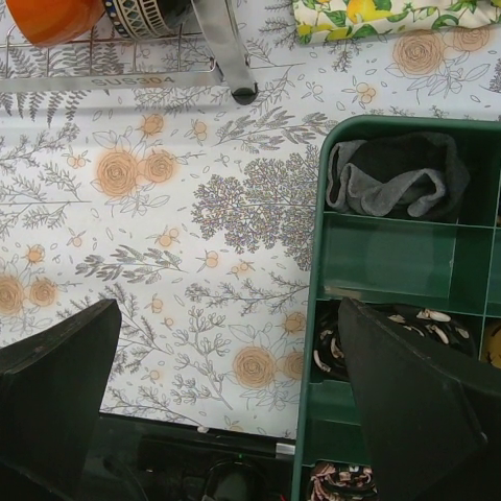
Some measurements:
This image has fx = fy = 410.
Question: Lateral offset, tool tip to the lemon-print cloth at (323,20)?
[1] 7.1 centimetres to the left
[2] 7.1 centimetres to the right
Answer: 2

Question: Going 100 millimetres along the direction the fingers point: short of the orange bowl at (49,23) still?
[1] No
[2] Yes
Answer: 2

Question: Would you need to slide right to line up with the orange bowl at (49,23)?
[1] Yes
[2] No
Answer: 2

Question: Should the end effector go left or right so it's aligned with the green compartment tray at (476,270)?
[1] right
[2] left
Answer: 1

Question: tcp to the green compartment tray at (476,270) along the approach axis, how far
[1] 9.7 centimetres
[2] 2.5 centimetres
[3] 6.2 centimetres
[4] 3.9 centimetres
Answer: 1

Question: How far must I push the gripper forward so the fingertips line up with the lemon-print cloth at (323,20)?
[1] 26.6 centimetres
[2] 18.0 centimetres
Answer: 1

